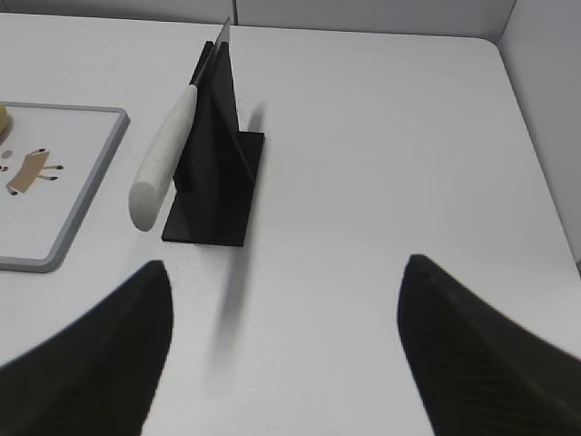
Input: The point at column 274, row 94 vs the point at column 16, row 339: how much deeper into the scene is the first? Answer in inches. Number only.
Output: 8.0
Input: The point at column 170, row 247 vs the point at column 404, row 322: how much deeper into the scene is the first? Answer in inches. Number only.
Output: 12.0
Input: The point at column 389, row 104 vs the point at column 400, row 265: how much deeper into the scene is the first? Answer in inches. Number only.
Output: 5.8
Input: Judging from the image, how far is the point at column 16, row 339 from the point at column 389, row 104? Answer in inches. Number only.
Output: 17.9
Input: Find the real distance, not the image one, between the point at column 274, row 94 and the point at column 400, row 265. Answer in inches. Number only.
Output: 10.9
Input: quick q: the point at column 408, row 185 under 10 in from the cam? (Y/N)
Output: N.
Input: what is distance between the point at column 170, row 247 and the point at column 404, row 322
Answer in inches. Number only.
Output: 13.3
